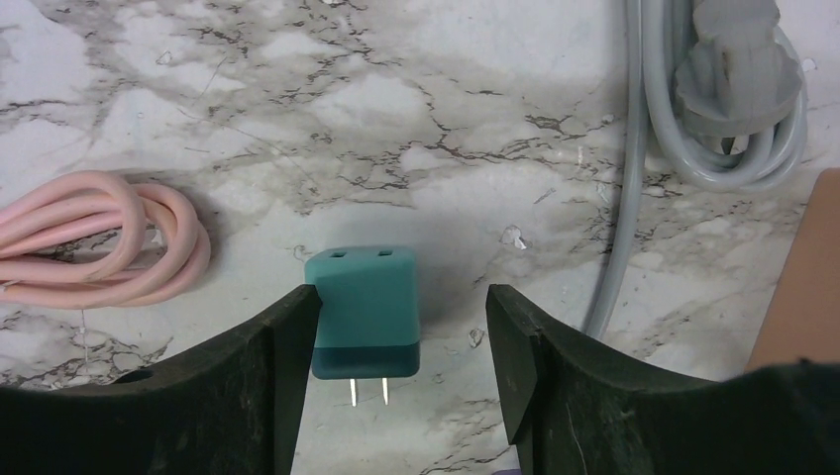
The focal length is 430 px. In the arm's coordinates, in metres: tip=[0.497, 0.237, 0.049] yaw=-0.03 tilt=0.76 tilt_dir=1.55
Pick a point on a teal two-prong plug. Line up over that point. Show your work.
Teal two-prong plug: pixel (366, 312)
Spot straight below the gripper: (403, 290)
Gap right in the image ≈ -0.014 m
Gap up in the image ≈ -0.007 m
Image right, in the arm's axes = (cos(yaw), sin(yaw)) = (cos(-0.03), sin(-0.03)) = (1.000, -0.030)
Image up, in the arm's axes = (-sin(yaw), cos(yaw)) = (0.030, 1.000)
Move = gap right × image right + gap up × image up = -0.014 × (1.000, -0.030) + (-0.007) × (0.030, 1.000) = (-0.014, -0.007) m
New position = tip + move = (0.497, 0.237) + (-0.014, -0.007) = (0.483, 0.230) m
Distance to move = √((-0.014)² + (-0.007)²) = 0.016 m
Lined up before moving (within 0.02 m)? 0.016 < 0.02, so yes
